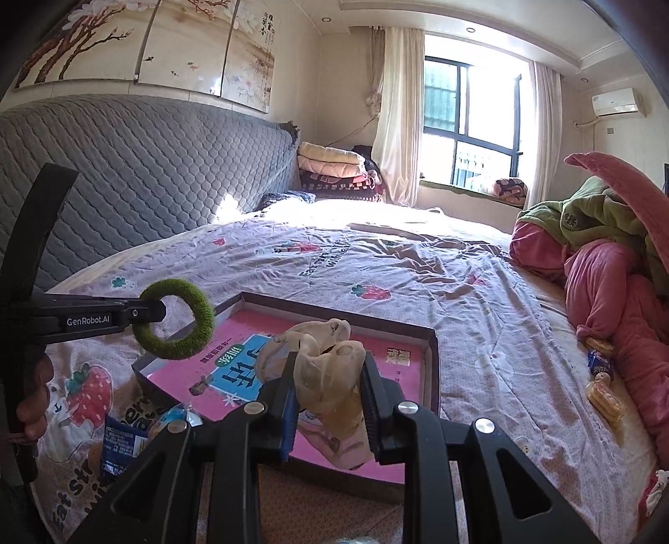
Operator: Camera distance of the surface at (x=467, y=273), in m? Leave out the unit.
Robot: 0.581
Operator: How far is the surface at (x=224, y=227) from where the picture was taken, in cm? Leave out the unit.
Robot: 80.3
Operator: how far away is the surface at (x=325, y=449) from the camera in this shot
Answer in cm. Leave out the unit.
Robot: 10.7
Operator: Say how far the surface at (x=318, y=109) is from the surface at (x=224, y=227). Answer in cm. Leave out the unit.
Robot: 239.8
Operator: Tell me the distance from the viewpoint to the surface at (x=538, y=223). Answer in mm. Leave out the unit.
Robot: 672
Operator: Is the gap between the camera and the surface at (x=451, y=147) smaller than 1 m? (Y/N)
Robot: N.
